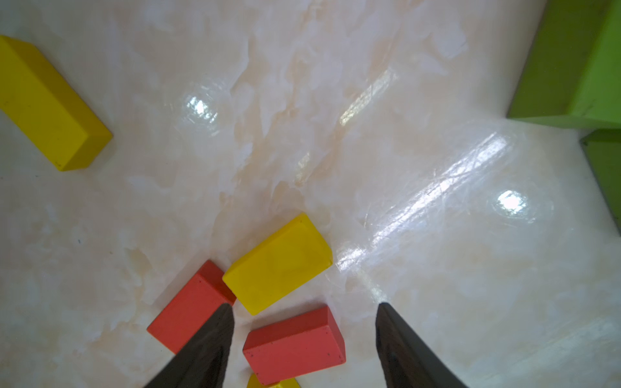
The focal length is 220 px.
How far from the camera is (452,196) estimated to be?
0.123 meters

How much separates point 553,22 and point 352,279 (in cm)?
15.4

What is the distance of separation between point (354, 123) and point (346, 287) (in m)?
0.099

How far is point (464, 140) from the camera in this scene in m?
0.115

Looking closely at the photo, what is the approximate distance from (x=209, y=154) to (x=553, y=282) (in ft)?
0.719

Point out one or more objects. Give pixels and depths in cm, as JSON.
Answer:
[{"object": "red block", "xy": [293, 343], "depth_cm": 13.9}]

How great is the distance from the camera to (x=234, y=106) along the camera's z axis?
122 mm

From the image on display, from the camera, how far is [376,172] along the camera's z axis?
0.124m

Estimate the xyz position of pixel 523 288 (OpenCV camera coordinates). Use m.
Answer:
(0.132, 0.056, 0.133)

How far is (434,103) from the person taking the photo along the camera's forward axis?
112mm

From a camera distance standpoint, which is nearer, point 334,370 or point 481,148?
point 481,148

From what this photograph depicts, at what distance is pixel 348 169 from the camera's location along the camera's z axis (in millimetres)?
125

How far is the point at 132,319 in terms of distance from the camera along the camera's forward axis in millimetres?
163

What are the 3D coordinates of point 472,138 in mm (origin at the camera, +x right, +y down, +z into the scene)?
(87, -26, 115)

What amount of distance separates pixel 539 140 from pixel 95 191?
0.260 meters

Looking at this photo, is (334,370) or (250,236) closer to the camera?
(250,236)

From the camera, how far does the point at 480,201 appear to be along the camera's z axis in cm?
12.3
